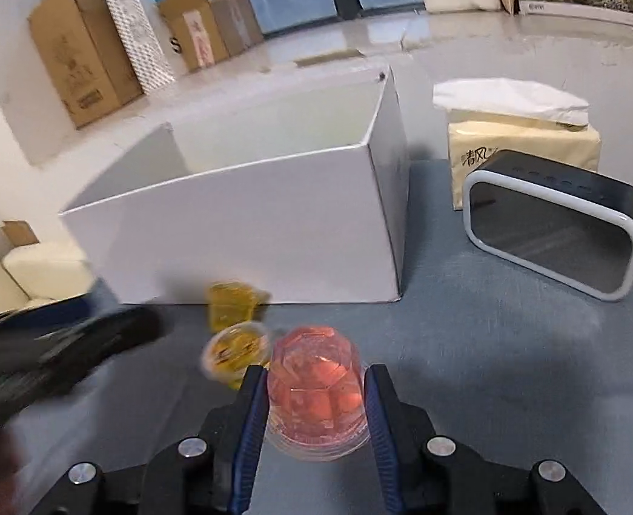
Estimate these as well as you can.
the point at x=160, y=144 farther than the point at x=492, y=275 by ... 0.169 m
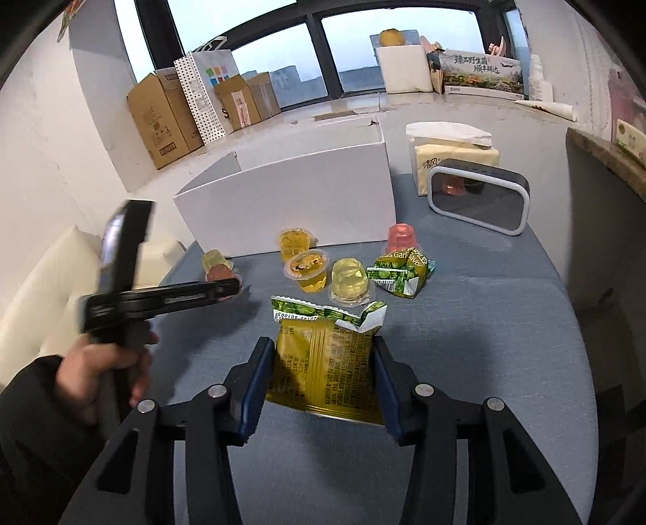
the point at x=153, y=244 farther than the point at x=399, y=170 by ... 0.359 m
